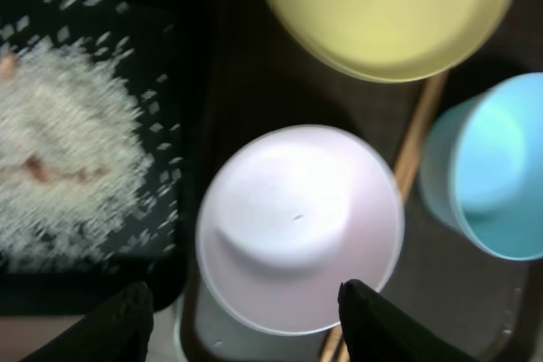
Along the gripper's axis, how far is the light blue bowl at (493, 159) ahead of the jaws?
A) 6cm B) 28cm C) 16cm D) 10cm
-> C
Estimate how far the light blue bowl sits to the left or right of the gripper tips.
A) left 20cm B) right 20cm
-> B
